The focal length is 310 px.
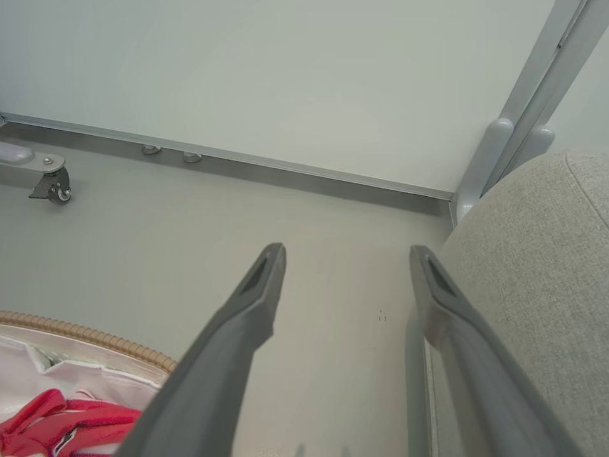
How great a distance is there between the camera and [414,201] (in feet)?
2.329

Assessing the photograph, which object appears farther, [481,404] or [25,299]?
[25,299]

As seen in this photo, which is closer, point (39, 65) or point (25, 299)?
point (25, 299)

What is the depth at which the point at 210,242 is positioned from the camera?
1.937 feet

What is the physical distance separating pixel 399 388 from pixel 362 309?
0.133 meters

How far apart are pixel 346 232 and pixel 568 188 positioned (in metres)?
0.435

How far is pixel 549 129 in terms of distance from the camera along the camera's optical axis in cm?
47.5

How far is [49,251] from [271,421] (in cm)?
47.0

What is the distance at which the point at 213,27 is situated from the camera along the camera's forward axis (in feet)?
1.652

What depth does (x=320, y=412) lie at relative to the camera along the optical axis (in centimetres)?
38.8

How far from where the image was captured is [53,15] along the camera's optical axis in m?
0.546

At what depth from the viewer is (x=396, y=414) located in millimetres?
386

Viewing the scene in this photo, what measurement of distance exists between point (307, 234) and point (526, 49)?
1.471 feet

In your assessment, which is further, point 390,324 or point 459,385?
point 390,324

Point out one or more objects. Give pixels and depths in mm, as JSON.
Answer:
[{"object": "metal post", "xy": [520, 114], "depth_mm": 475}, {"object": "wheeled frame leg", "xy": [51, 181], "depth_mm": 608}, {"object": "seat", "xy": [596, 286], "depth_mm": 153}]

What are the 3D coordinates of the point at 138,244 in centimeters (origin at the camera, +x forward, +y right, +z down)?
(57.7, -29.1, 2.9)

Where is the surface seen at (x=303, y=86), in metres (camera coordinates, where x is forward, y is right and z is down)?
(0.532, -0.001, -0.233)

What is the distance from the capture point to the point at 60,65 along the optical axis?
1.988 feet
